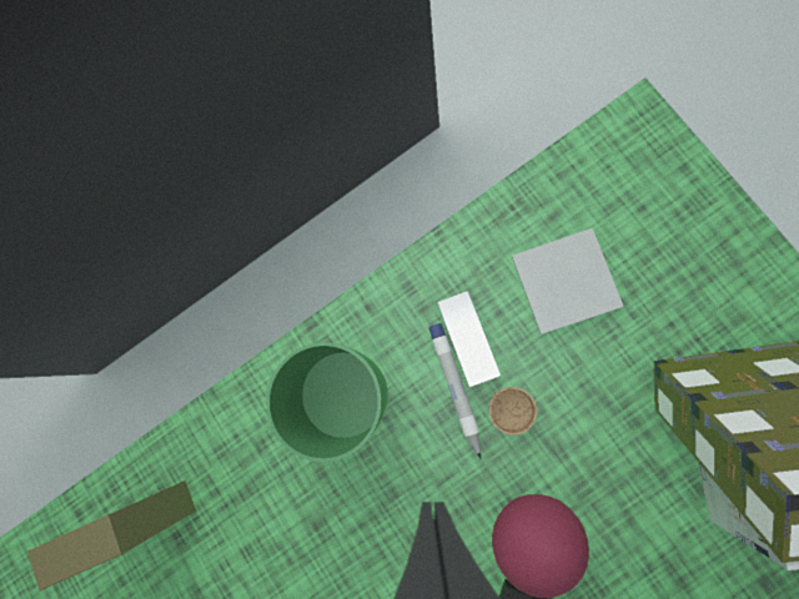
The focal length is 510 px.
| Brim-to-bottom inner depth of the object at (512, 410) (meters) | 0.012 |
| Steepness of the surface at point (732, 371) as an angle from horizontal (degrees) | 65 |
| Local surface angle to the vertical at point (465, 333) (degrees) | 90 |
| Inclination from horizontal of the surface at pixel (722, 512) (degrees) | 90 |
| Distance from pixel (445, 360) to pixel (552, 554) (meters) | 0.153 |
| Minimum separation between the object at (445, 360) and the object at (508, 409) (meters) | 0.012 |
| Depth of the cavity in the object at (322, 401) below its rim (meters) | 0.063 |
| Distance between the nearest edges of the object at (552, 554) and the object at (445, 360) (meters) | 0.037 |
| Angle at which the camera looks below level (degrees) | 81 |
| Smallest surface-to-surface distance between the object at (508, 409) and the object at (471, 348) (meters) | 0.011 |
